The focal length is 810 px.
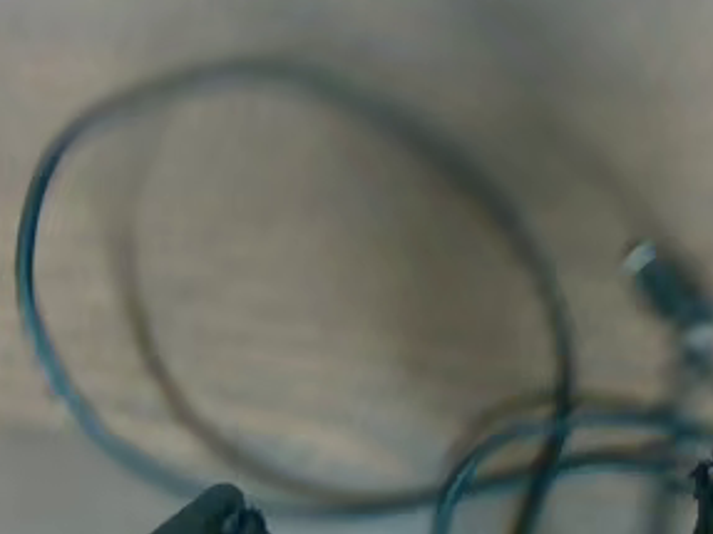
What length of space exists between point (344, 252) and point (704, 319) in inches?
5.06

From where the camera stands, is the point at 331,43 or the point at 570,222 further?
the point at 331,43

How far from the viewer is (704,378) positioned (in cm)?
26.2

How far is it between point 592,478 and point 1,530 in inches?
7.55

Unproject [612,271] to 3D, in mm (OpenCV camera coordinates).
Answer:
(90, 2, 275)

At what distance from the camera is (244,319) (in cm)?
28.7

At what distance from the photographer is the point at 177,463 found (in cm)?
27.8

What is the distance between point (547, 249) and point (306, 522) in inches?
4.81

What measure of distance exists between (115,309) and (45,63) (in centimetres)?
10.1

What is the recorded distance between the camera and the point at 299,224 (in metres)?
0.294

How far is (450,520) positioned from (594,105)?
0.515ft

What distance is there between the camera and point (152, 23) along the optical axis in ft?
1.054

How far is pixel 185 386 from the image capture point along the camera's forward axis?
0.284 metres

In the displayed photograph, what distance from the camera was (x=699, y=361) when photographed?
264 mm

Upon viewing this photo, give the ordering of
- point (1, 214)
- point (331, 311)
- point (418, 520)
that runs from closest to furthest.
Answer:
1. point (418, 520)
2. point (331, 311)
3. point (1, 214)

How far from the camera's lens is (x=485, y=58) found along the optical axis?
11.87 inches

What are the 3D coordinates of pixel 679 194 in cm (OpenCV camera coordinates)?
(11.7, -2.6, 27.9)

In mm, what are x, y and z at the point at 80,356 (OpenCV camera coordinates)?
(-92, 30, 291)

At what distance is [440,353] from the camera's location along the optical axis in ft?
0.905

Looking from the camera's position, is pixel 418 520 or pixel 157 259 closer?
pixel 418 520

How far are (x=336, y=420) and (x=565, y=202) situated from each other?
110 mm

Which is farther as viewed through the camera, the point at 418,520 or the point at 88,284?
the point at 88,284

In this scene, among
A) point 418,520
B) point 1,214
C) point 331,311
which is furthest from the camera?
point 1,214
